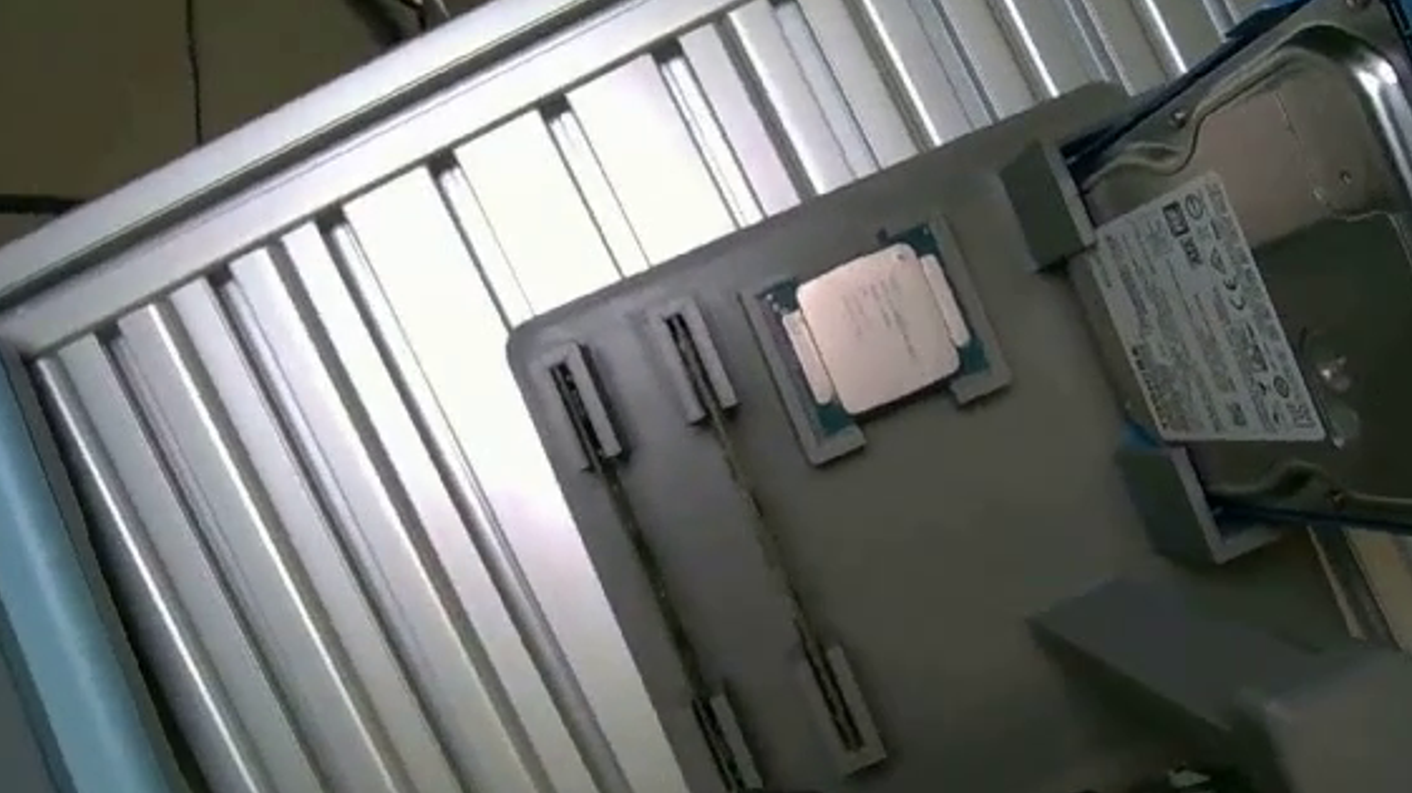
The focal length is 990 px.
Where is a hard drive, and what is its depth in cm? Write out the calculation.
Pixel: (1287, 278)
Edges: (1207, 73), (1384, 525)
Apparent size = sqrt((1384 - 1207)^2 + (525 - 73)^2) = 485 px
Actual size: about 10.1 cm
Distance from the camera = focal length * actual size / apparent size = 990 * 10.1 / 485 = 20.6 cm
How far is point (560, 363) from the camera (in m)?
0.282
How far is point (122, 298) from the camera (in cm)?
31.5
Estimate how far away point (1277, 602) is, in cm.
30.4
